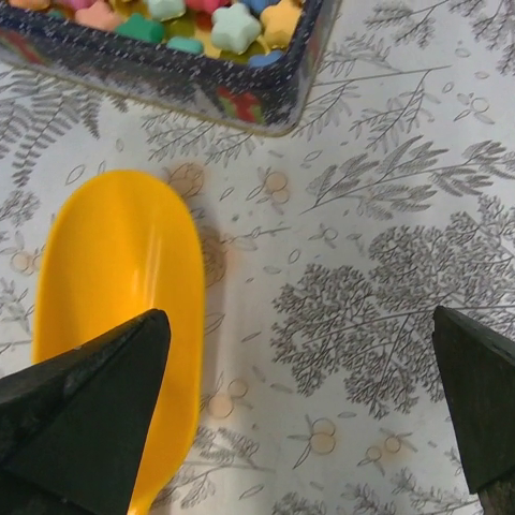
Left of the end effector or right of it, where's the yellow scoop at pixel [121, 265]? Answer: left
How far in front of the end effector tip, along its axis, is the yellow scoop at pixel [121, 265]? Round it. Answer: approximately 3 cm
